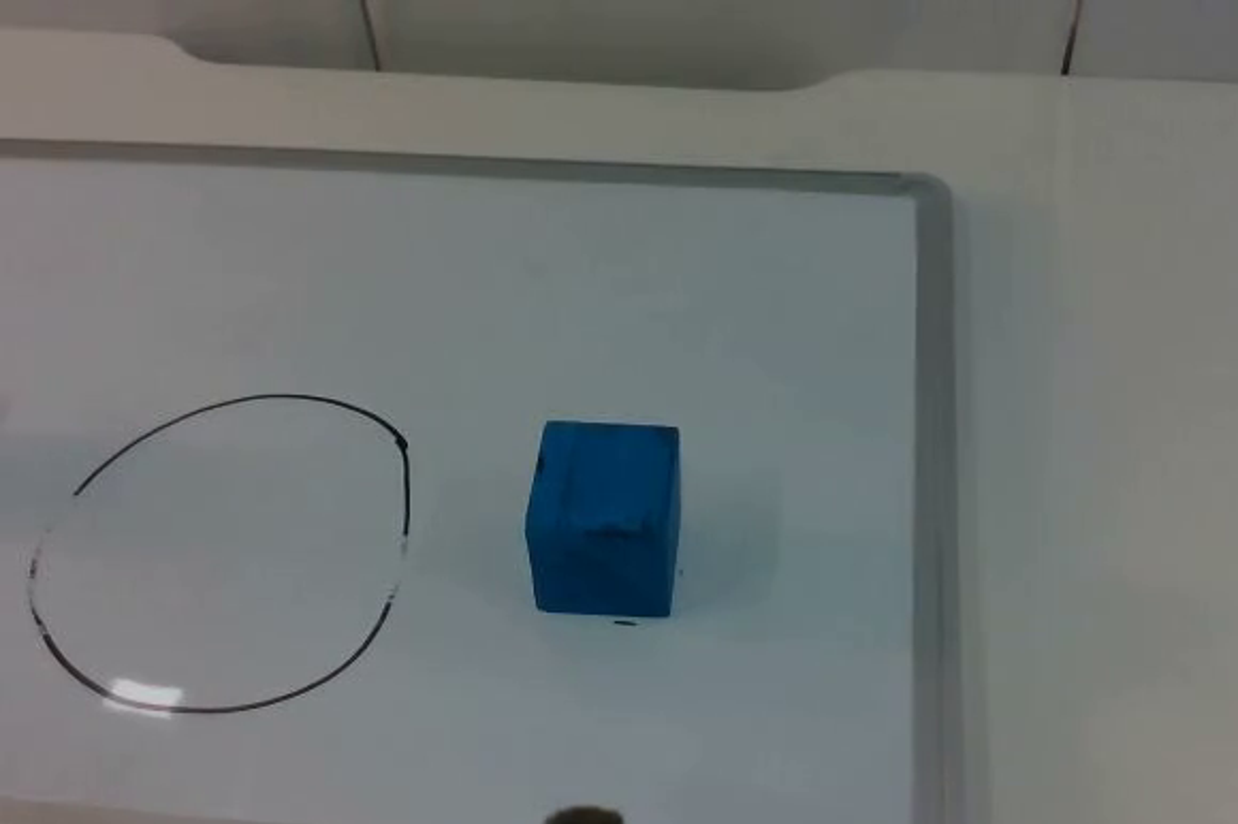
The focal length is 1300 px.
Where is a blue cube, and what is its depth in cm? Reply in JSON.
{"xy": [605, 506], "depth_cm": 44.5}
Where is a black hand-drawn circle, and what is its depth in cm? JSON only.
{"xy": [77, 673], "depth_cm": 47.2}
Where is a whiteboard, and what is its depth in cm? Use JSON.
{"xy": [287, 374], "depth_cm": 57.1}
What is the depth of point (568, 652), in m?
0.470
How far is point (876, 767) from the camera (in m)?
0.435
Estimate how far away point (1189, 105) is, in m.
0.690
